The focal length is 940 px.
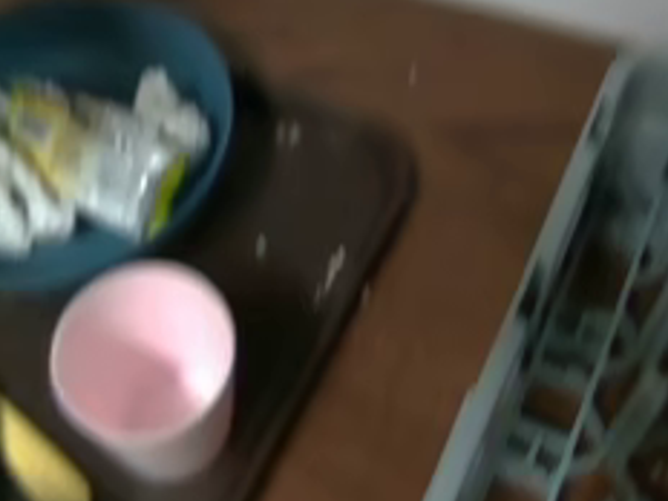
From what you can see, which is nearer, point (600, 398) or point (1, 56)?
point (600, 398)

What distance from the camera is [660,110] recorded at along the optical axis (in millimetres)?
467

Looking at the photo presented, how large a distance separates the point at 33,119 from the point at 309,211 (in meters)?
0.161

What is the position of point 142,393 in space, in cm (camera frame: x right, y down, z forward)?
(-8.6, 6.3, 41.8)

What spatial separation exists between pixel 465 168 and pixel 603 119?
0.376 ft

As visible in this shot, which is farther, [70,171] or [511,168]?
[511,168]

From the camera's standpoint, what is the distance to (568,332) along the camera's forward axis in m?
0.467

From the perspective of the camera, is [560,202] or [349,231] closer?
[560,202]

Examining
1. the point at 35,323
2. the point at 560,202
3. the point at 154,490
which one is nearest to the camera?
the point at 560,202

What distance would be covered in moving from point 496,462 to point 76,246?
0.799 feet

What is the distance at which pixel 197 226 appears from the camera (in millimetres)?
515

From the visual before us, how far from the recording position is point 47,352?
0.476m

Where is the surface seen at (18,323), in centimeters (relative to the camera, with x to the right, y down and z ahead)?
(-16.6, 3.9, 48.3)

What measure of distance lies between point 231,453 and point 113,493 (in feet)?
0.189

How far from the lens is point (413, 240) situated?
51.2cm

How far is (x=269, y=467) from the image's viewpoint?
17.66 inches

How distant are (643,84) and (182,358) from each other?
0.822 ft

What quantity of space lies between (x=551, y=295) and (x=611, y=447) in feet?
0.238

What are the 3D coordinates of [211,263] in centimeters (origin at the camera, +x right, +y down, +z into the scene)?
(-6.7, 0.6, 50.3)

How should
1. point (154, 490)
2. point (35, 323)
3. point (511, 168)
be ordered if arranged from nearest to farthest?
1. point (154, 490)
2. point (35, 323)
3. point (511, 168)

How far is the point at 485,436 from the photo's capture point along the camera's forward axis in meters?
0.361

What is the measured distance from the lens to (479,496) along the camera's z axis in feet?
1.363

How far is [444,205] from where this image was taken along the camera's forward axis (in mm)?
524
